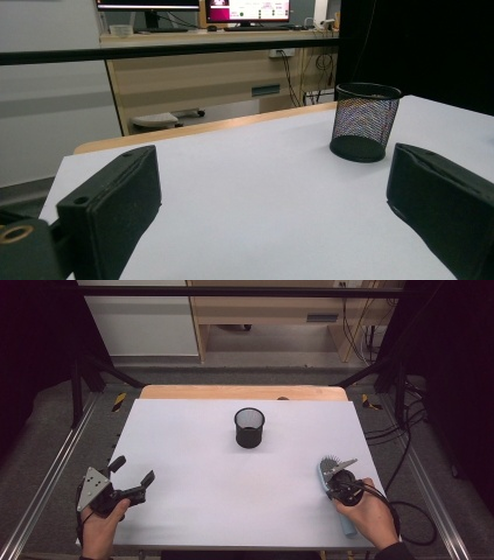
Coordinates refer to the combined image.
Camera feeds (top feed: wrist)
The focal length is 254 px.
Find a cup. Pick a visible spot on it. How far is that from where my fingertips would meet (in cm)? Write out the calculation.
Where the fingertips would meet: at (269, 156), depth ≈ 11.4 cm
Cup: at (366, 122), depth ≈ 34.3 cm
Forward = object depth − fingertip depth = 34.3 − 11.4 = 22.9 cm
Right of the fingertips ≈ 15.2 cm
Down from the fingertips ≈ -3.2 cm
Straight-line distance = √(forward² + right² + down²) = √(22.9² + 15.2² + (-3.2)²) = 27.7 cm
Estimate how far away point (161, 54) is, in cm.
105.6
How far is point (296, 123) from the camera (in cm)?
50.2
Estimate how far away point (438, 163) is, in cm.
7.4
